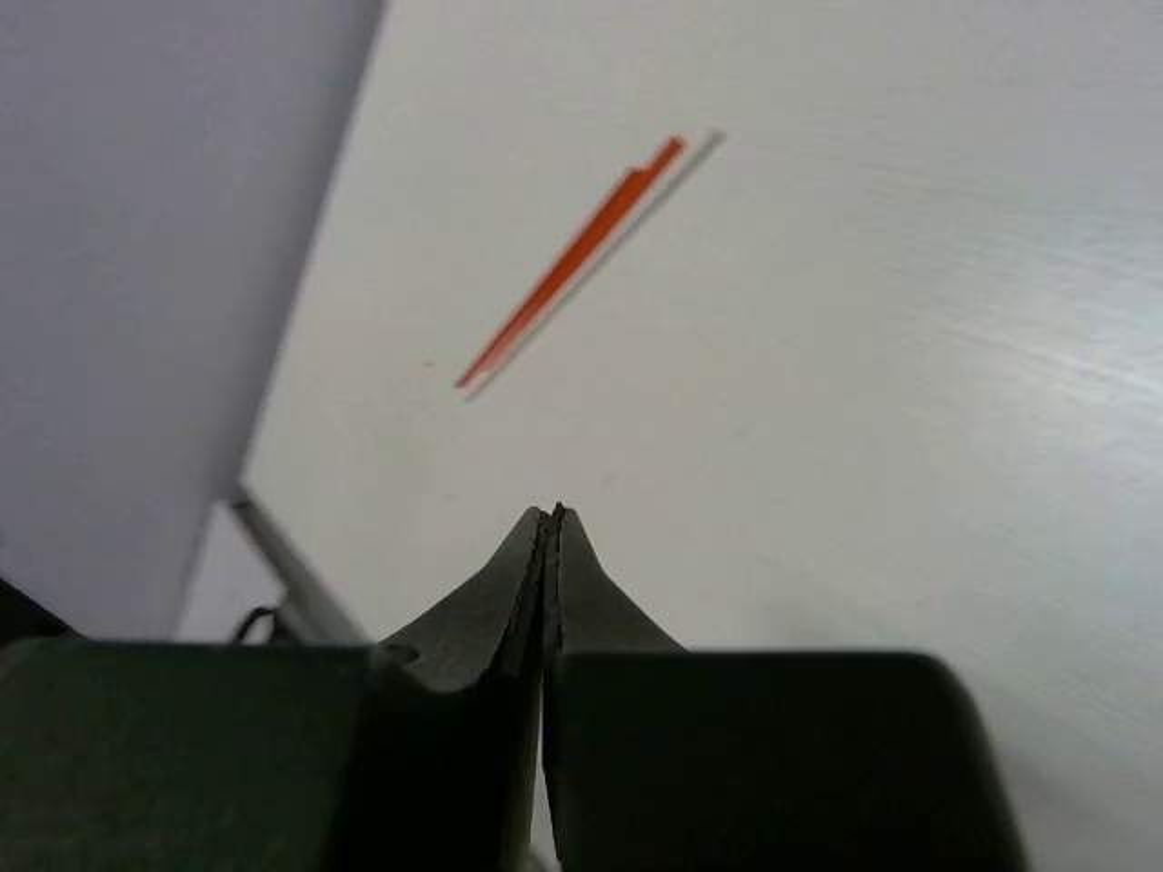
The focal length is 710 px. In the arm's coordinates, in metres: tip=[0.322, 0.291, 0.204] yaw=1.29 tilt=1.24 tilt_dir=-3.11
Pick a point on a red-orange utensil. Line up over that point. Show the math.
Red-orange utensil: at (571, 255)
Where the gripper would land: (881, 569)
Offset right in the picture ≈ -0.167 m
Offset up in the picture ≈ 0.197 m
Picture right, in the arm's axes = (cos(yaw), sin(yaw)) = (cos(1.29), sin(1.29)) = (0.277, 0.961)
Picture up, in the arm's axes = (-sin(yaw), cos(yaw)) = (-0.961, 0.277)
Move = offset right * picture right + offset up * picture up = -0.167 * (0.277, 0.961) + 0.197 * (-0.961, 0.277) = (-0.236, -0.106) m
Goal = tip + move = (0.322, 0.291) + (-0.236, -0.106) = (0.086, 0.185) m
Distance to move = sqrt((-0.236)^2 + (-0.106)^2) = 0.259 m
Already lined up (within 0.02 m)? 0.259 >= 0.02, so no
